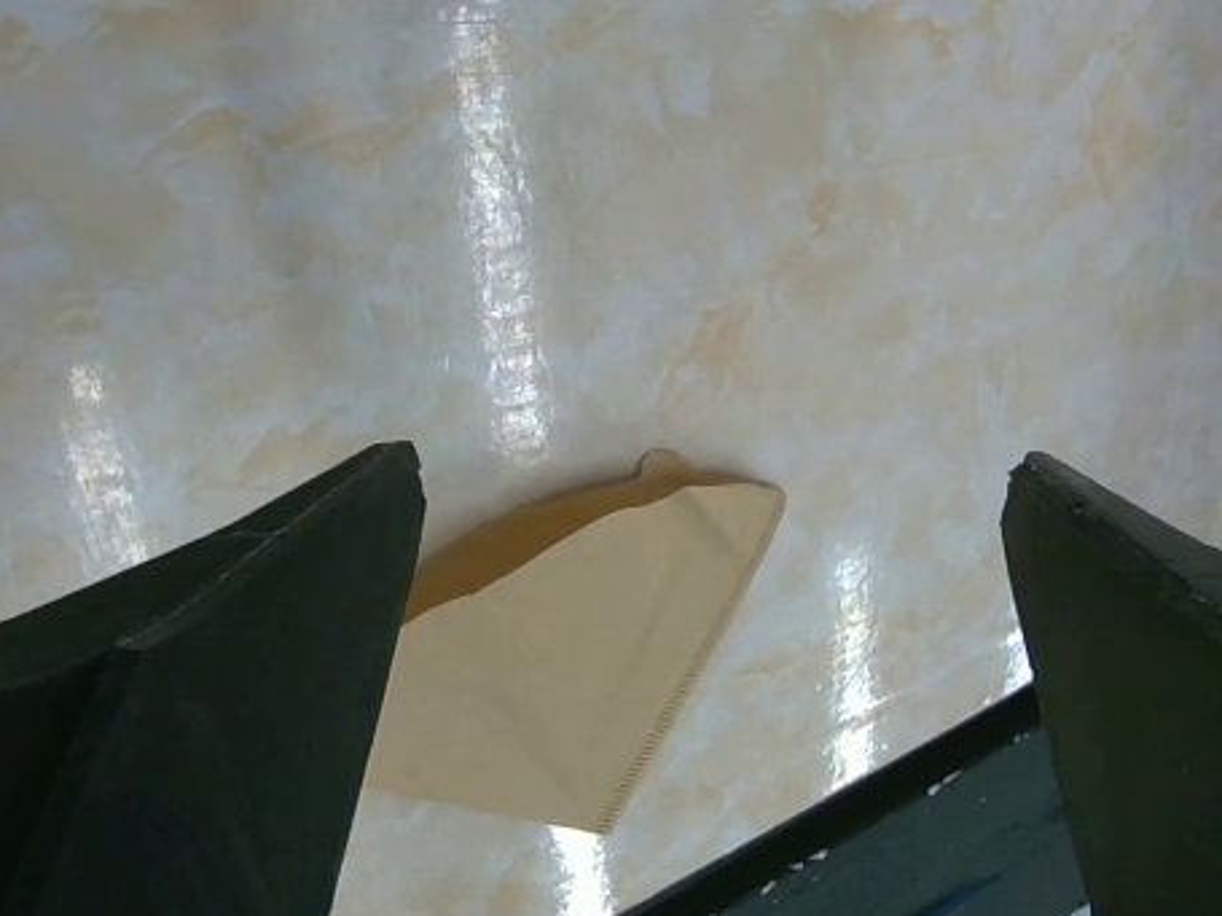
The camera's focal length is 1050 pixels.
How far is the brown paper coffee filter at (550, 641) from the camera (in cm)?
27.5
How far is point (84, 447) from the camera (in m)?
0.208
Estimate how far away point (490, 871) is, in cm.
29.1
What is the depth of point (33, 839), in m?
0.067
